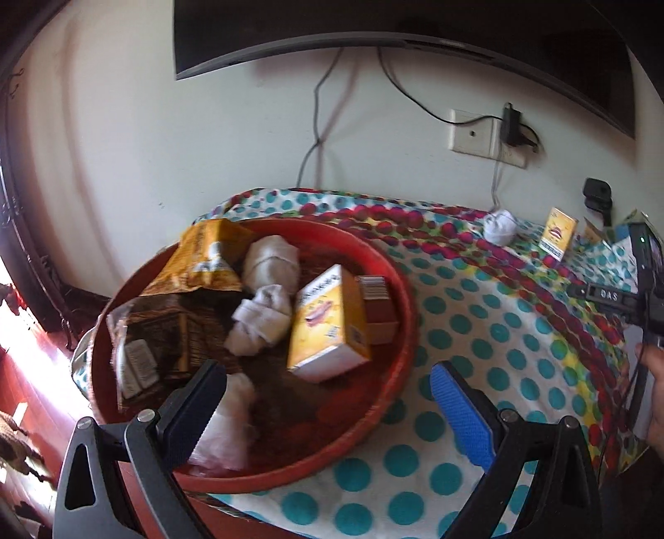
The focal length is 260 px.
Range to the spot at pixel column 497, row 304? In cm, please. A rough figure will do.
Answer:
24 centimeters
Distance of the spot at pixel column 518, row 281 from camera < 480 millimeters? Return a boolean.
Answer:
true
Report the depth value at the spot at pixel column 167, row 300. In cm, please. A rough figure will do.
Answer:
20 centimeters
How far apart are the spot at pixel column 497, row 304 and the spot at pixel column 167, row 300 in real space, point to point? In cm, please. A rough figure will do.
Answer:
34 centimeters
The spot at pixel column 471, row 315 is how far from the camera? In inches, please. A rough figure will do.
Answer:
9 inches
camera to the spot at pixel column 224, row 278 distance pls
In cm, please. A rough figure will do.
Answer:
23 centimeters
